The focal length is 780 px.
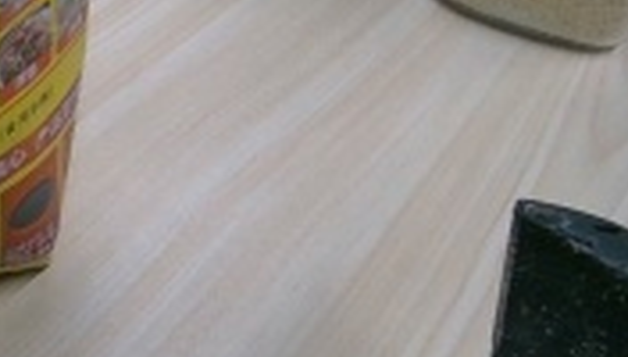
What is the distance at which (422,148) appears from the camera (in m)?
0.23

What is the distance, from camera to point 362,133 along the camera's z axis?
0.23m

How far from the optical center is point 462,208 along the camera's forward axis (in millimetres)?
218

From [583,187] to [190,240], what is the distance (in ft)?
0.38

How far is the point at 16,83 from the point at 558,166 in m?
0.17

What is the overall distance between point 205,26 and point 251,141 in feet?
0.17

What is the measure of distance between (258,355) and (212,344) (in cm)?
1.0

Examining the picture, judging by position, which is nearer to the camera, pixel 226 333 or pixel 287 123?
pixel 226 333

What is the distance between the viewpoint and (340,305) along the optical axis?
0.609 feet

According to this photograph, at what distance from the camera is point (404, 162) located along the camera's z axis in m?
0.23

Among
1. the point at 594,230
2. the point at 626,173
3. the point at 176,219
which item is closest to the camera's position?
the point at 594,230

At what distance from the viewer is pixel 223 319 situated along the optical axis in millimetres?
173

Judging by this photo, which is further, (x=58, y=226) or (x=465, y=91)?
(x=465, y=91)

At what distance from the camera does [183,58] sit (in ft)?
0.76

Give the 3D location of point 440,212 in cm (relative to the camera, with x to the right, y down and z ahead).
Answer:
(3.2, 0.9, 21.5)

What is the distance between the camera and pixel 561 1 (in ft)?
0.89

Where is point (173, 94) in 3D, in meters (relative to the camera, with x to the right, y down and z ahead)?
(-0.040, -0.024, 0.219)

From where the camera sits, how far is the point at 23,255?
6.12 inches

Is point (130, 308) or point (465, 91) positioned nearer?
point (130, 308)

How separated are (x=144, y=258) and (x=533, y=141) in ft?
0.41

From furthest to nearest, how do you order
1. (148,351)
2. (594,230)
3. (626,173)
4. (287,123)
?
(626,173) → (287,123) → (148,351) → (594,230)

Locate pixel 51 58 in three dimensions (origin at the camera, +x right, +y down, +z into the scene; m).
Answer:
(-0.046, -0.021, 0.130)
